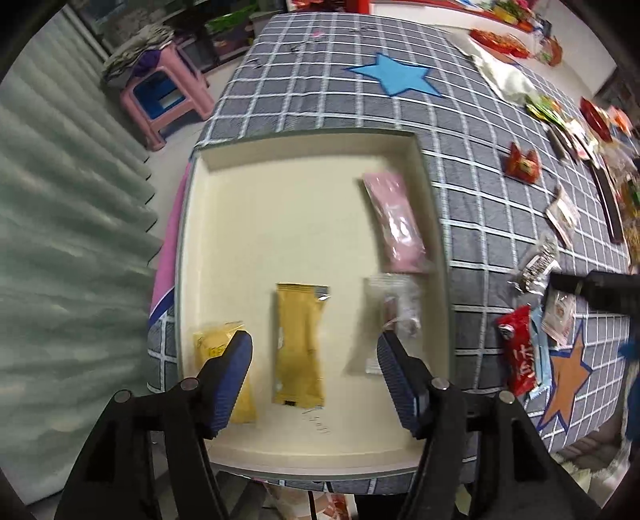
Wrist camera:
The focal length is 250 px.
- the spot at (301, 296)-the spot at (377, 78) closer to camera: The spot at (301, 296)
- proximity winner the spot at (449, 89) vs the spot at (225, 470): The spot at (225, 470)
- range delta the spot at (473, 95) minus the spot at (409, 137): 0.03 m
- the spot at (486, 158) camera range: 0.21 m
- 3D distance between the spot at (301, 296) and the spot at (473, 95): 0.36 m
- d(the spot at (377, 78), the spot at (449, 89)): 0.11 m
